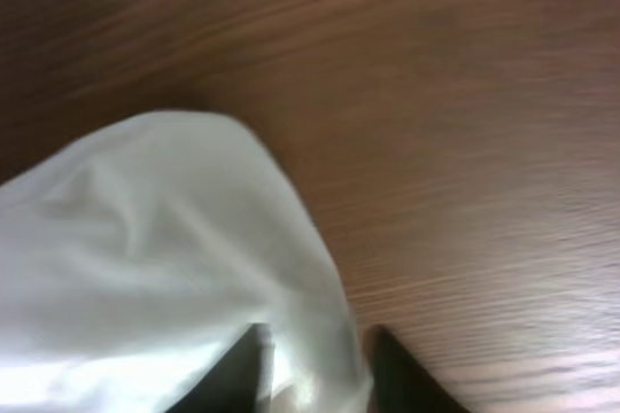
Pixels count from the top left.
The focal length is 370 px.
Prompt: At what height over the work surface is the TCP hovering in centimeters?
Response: 6.1 cm

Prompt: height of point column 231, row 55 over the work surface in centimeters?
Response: 0.0 cm

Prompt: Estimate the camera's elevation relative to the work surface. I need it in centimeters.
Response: 14.7 cm

